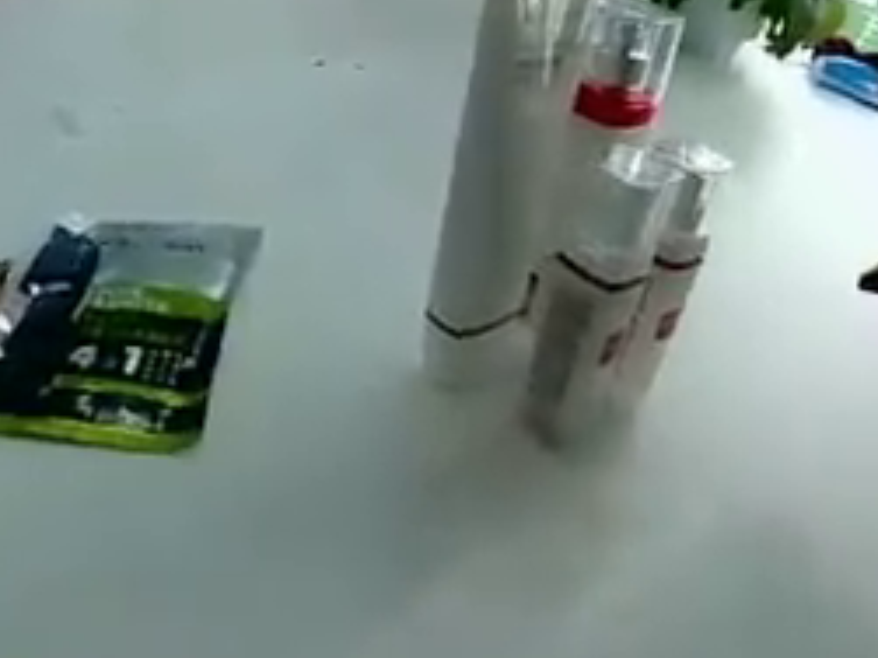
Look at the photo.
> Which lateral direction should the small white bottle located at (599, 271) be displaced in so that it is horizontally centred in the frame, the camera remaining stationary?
Left.
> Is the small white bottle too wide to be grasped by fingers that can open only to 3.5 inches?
No.
